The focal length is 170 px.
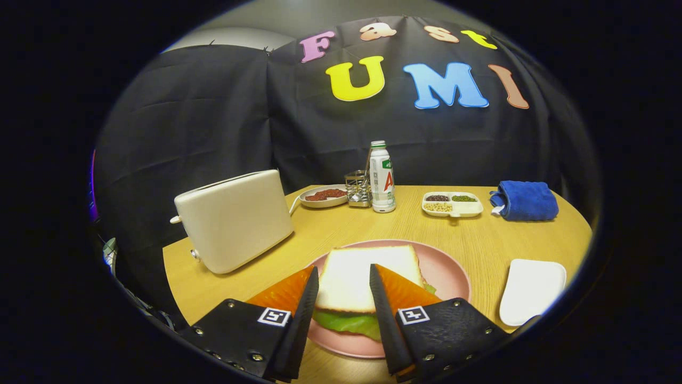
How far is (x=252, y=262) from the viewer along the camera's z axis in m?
0.284

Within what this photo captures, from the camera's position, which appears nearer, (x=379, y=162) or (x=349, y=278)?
(x=349, y=278)

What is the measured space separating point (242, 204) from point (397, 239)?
0.271 metres

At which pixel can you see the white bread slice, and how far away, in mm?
(364, 275), 160 mm

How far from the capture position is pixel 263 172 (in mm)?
319

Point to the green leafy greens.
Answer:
(346,322)

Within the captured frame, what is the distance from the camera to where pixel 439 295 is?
5.90 inches

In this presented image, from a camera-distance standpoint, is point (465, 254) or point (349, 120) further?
point (349, 120)

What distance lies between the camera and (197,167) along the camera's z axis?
0.618 m

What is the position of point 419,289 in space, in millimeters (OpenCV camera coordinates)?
(49, 70, 95)

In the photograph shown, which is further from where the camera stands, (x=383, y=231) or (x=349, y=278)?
(x=383, y=231)

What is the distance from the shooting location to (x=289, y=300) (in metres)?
0.085

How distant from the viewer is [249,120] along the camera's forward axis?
82.9 centimetres

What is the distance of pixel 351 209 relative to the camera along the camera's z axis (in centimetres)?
51.5

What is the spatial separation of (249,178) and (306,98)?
797mm

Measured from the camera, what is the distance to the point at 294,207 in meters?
0.575

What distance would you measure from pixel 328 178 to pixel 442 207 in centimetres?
63.5

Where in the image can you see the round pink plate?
(452,277)

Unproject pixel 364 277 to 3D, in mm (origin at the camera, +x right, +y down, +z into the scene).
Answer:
(19, 89, 157)

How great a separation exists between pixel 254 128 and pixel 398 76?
0.857 metres
